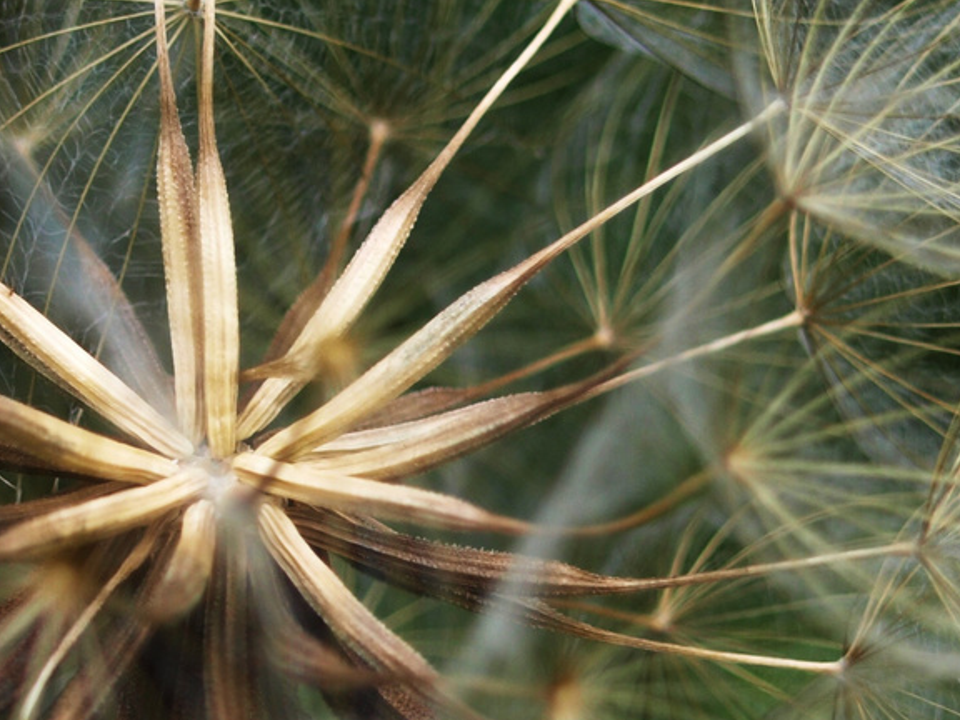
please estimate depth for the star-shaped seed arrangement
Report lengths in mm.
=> Approx. 75 mm.
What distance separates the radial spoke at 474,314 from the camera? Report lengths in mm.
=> Approx. 78 mm.
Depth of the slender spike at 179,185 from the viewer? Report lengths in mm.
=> Approx. 77 mm.
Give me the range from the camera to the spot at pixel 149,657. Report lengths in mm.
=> Approx. 75 mm.
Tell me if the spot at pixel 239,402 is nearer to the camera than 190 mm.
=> Yes.
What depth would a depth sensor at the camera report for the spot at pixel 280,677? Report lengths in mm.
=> Approx. 75 mm.
